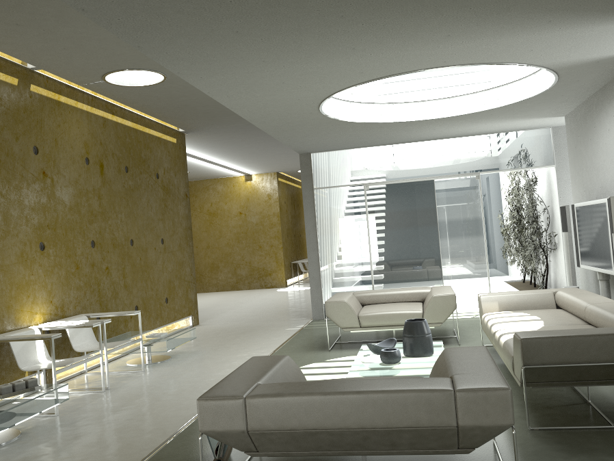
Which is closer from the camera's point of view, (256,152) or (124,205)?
(124,205)

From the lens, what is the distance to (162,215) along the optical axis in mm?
9275

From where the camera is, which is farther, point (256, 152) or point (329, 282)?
point (256, 152)

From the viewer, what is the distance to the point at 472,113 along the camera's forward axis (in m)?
7.58

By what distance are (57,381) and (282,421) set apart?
4359 millimetres

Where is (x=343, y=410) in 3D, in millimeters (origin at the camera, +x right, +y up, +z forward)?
(169, -832, 2820)

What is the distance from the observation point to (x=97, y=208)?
7.40 metres

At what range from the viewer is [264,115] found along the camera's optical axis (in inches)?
262

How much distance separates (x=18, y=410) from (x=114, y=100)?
4838 millimetres

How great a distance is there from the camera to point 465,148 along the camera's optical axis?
9.39 m

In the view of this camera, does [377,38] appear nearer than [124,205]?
Yes

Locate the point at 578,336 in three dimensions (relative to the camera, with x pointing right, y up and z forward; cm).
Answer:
(168, -66, 377)

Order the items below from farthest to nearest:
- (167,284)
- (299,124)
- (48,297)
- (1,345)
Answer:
(167,284) > (299,124) > (48,297) > (1,345)

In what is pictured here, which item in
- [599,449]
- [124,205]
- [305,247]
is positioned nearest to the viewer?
[599,449]

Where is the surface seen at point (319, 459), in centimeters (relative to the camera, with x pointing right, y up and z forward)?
(7, -135, 360)

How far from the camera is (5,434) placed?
461cm

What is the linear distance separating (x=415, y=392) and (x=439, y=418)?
0.51ft

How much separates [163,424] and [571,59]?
181 inches

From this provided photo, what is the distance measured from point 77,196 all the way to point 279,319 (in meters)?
4.31

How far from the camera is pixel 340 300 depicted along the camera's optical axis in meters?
6.98

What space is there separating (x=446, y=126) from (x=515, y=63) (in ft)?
10.0

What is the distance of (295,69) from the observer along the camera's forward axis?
497 centimetres

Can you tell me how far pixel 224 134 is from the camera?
35.6ft
